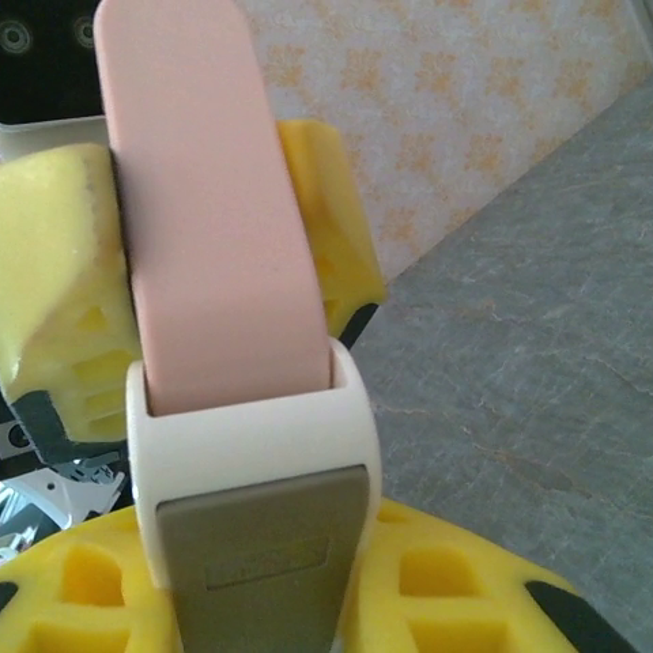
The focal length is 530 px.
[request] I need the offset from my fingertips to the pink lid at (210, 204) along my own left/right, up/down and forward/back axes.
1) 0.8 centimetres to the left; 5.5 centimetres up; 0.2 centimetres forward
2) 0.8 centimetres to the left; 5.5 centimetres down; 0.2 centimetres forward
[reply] 1
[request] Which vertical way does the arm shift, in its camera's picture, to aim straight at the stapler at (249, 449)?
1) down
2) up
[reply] 2
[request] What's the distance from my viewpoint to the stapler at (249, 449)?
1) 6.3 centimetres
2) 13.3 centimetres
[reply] 1
